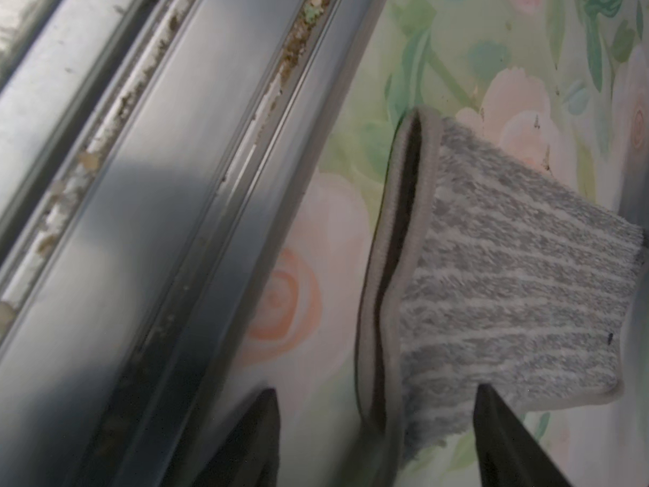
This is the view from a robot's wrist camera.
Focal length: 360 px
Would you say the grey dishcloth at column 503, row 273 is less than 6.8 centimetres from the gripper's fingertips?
Nope.
